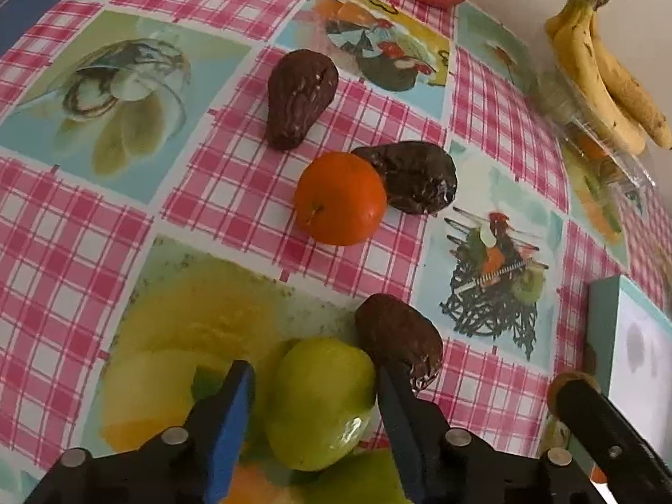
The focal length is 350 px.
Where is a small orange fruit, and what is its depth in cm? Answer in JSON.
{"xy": [340, 195], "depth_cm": 13.0}
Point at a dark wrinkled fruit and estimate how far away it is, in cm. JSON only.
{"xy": [305, 76], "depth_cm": 14.4}
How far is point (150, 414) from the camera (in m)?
0.121
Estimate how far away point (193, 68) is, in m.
0.158
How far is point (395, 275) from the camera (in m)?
0.166
